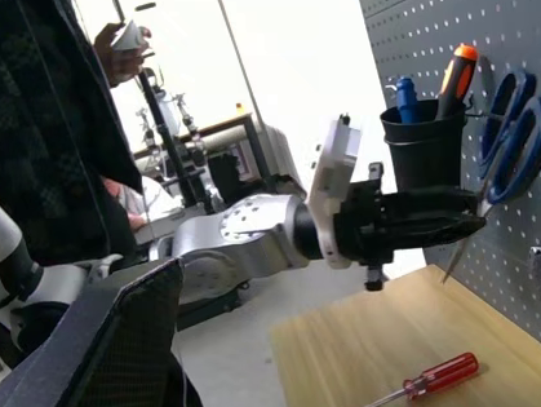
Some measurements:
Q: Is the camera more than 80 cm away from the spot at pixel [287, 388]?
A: no
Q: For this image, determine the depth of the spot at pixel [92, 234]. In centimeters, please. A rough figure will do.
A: I'd say 84 cm.
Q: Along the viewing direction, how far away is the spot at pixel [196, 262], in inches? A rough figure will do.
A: Somewhere near 16 in.
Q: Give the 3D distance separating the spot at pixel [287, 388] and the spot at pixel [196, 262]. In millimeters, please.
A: Straight line: 276 mm.
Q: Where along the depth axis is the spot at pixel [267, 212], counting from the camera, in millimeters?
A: Around 407 mm.
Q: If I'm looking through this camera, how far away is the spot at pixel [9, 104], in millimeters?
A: I'd say 806 mm.
